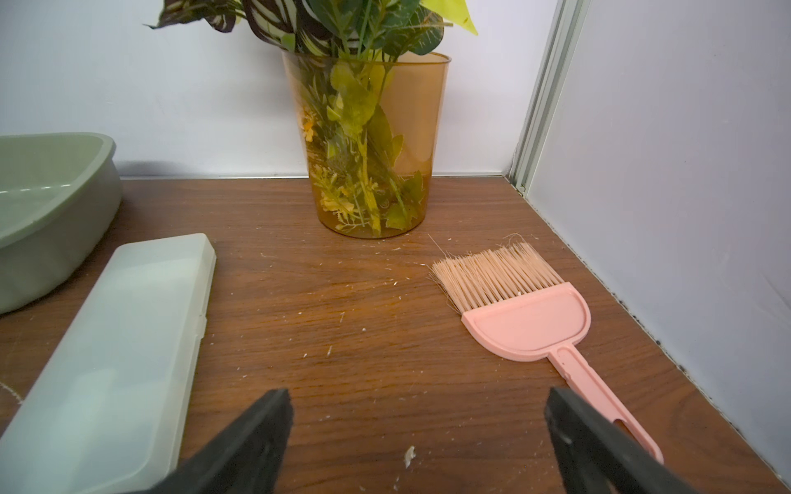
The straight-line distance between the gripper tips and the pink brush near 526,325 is 17 cm.
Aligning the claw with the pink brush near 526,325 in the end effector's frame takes 10 cm right and 7 cm down.
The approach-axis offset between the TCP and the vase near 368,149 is 22 cm.
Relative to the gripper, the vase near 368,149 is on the left.
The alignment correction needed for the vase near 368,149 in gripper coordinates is 4 cm left and 5 cm up.
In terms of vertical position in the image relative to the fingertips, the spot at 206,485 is further down.
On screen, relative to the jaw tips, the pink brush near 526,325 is higher.
